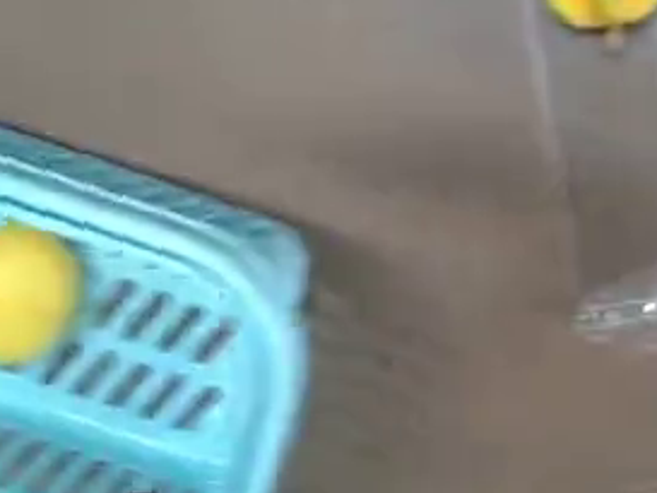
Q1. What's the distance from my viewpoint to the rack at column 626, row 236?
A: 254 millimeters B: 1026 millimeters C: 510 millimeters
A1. C

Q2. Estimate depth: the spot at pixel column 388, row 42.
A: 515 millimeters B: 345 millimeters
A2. A

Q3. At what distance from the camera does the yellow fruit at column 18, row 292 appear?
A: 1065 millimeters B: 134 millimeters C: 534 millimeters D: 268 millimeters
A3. C

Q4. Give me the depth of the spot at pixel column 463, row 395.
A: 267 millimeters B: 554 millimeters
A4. B

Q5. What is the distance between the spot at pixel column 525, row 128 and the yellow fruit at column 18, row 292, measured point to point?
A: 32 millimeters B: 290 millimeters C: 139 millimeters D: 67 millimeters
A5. B

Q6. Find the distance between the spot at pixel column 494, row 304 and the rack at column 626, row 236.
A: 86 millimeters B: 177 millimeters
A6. A

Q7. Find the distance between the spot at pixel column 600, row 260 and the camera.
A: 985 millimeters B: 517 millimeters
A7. B

